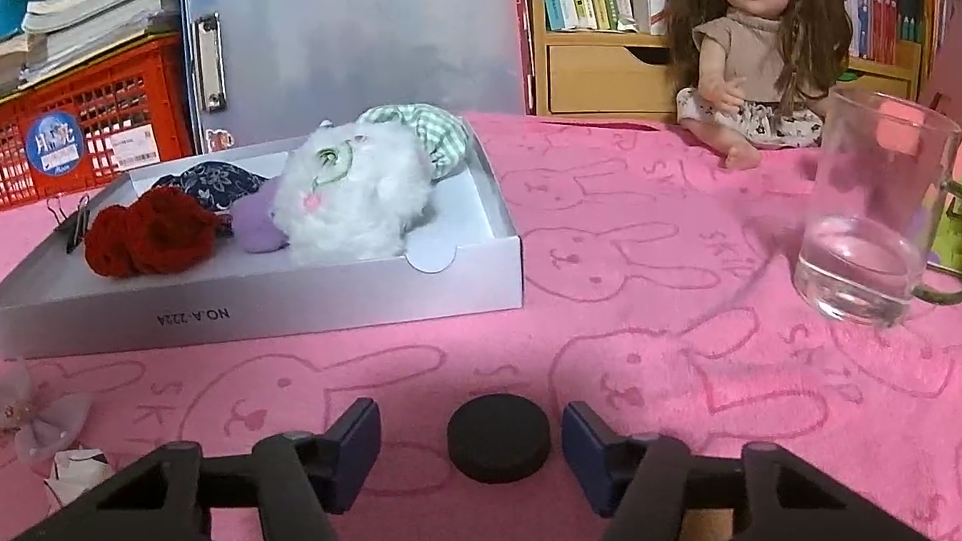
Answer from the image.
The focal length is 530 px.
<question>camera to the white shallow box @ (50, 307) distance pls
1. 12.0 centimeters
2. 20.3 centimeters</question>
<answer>2. 20.3 centimeters</answer>
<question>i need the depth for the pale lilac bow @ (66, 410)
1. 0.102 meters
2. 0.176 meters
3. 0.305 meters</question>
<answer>2. 0.176 meters</answer>
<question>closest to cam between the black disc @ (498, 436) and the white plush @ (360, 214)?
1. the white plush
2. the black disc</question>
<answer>2. the black disc</answer>
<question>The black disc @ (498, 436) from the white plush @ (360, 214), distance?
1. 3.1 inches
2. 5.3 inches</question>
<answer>2. 5.3 inches</answer>
